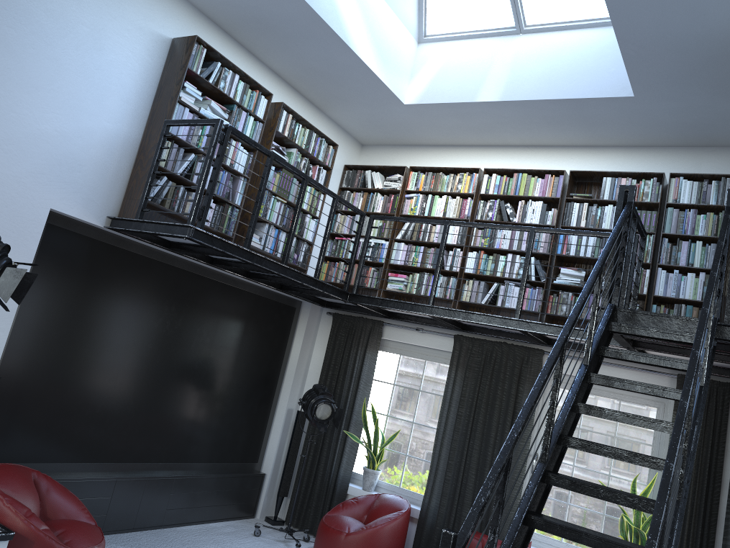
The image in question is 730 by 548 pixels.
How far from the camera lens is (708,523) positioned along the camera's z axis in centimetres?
516

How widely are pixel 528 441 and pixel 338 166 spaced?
3.74m

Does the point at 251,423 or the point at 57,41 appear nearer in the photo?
the point at 57,41

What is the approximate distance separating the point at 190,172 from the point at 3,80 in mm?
1559

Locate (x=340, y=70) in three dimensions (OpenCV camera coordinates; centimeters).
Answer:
(-24, -196, 609)

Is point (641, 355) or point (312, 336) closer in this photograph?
point (641, 355)

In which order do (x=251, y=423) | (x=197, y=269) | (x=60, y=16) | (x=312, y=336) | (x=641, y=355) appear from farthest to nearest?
(x=312, y=336), (x=251, y=423), (x=197, y=269), (x=60, y=16), (x=641, y=355)

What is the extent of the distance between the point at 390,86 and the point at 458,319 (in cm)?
239

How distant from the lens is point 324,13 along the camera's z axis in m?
5.23

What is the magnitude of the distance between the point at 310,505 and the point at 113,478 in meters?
2.34

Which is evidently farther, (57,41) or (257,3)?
(257,3)

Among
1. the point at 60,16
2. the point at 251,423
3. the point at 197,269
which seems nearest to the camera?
the point at 60,16

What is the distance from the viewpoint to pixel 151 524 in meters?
5.86

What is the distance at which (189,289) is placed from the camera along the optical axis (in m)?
6.00

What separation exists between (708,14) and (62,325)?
5.12 meters

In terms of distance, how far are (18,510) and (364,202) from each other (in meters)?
4.72

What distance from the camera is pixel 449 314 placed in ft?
19.1

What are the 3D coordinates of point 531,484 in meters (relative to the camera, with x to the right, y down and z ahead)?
(0.74, 0.94, 2.88)

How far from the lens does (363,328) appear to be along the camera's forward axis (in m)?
7.21

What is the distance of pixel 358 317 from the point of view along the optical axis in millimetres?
7264

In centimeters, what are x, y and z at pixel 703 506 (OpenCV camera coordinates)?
(271, 186, 519)

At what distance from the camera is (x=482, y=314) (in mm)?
5637

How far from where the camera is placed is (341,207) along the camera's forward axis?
7.57m
